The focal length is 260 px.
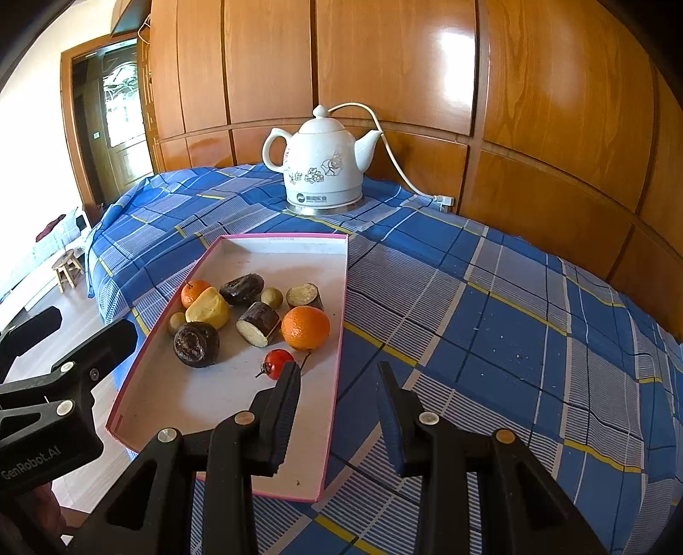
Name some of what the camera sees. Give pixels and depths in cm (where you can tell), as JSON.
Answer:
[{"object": "white flowered kettle", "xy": [325, 167], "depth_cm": 39.8}, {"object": "wood-panel wall", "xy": [534, 128]}, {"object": "small red fruit", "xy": [278, 363]}]

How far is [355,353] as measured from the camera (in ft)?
0.785

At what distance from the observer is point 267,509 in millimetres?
138

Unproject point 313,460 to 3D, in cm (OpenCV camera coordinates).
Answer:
(-1.7, 11.8, 16.4)

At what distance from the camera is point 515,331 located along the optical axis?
0.259 m

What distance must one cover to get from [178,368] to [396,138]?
0.565 metres

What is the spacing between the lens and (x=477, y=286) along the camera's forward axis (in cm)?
31.5

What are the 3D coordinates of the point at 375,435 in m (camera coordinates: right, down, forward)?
(0.030, 0.105, 0.181)

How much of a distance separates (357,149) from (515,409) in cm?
44.3

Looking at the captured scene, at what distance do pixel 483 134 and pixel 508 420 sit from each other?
478 millimetres

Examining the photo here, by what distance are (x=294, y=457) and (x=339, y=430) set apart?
0.132ft

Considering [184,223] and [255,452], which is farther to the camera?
[184,223]

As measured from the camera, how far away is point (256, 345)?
239mm

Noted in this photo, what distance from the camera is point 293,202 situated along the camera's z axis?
1.521 ft

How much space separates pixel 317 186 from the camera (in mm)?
420

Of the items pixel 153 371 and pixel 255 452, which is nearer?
pixel 255 452

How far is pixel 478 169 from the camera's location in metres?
0.419

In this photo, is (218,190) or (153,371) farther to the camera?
(218,190)
